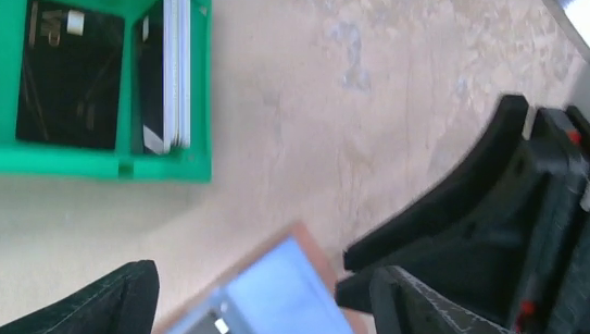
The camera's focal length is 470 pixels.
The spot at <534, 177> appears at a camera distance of 17 cm.
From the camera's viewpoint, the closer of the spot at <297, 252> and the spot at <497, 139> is the spot at <497, 139>.
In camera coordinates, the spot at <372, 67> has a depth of 38 cm.
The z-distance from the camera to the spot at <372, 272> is 22 cm.
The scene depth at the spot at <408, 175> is 39 cm.
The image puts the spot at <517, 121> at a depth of 21 cm.
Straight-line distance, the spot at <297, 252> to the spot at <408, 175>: 12 cm.
